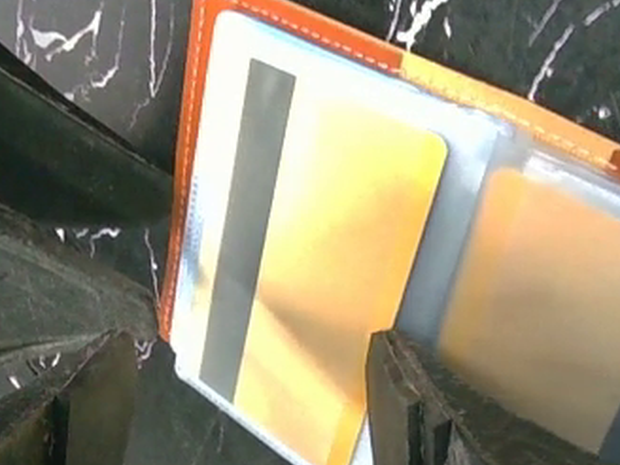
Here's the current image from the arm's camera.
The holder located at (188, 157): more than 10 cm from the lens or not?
Yep.
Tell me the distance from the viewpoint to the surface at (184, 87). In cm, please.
Depth: 17.8 cm.
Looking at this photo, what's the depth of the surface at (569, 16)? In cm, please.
The camera is 12.3 cm from the surface at (569, 16).
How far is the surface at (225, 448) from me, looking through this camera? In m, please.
Roughly 0.213 m.
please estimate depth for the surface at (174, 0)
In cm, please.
That's 19.0 cm.
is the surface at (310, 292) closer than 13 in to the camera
Yep.
